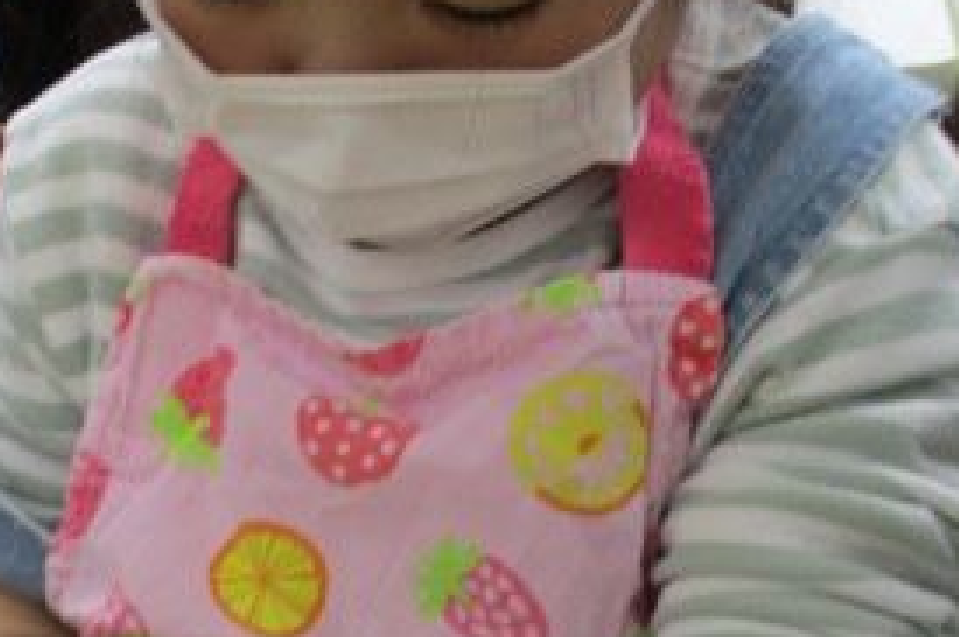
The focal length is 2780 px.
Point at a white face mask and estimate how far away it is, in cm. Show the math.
Position in the image: (418, 134)
Edge pixels: (180, 127), (642, 113)
Span in the image = sqrt((642 - 180)**2 + (127 - 113)**2) = 462 px
Actual span ~ 13.5 cm
Depth = focal length * actual span / span in the image = 2780 * 13.5 / 462 = 81.2 cm
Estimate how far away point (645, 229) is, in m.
0.849
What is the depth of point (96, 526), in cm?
93.6
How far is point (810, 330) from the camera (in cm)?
81.6
